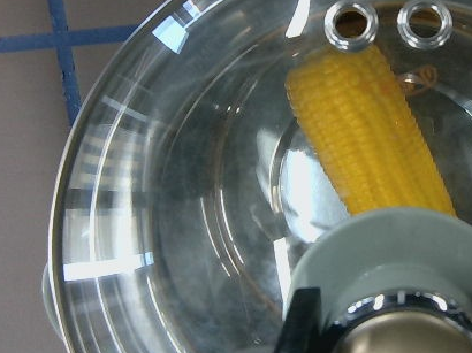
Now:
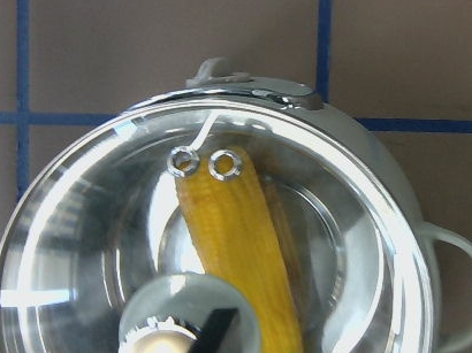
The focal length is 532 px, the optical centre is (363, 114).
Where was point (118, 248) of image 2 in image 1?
[220, 186]
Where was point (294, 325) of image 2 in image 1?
hidden
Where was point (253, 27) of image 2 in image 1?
out of view
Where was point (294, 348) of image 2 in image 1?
hidden
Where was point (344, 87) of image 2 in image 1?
out of view
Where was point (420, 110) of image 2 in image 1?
out of view
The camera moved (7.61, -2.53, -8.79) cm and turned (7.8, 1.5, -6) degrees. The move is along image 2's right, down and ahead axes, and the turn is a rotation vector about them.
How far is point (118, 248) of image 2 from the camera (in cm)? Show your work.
Match in image 1: (220, 186)
Lens distortion: small
Corrected for the turn = (220, 186) rotated by (-7.8, -1.5, 6) degrees = (190, 245)
Shift in x = 190 − 118 = 72 px
Pixels from centre = 190 − 363 = -173 px
Depth = (focal length × move right − pixels from centre × move ahead) / shift = (532 × 7.61 − (-173) × (-8.79)) / 72 = (4048.52 − 1520.67) / 72 = 2527.85 / 72 = 35.1 cm
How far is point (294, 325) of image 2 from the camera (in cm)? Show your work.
Match in image 1: hidden, so can't triangulate
Estimated depth ≈ 34.2 cm
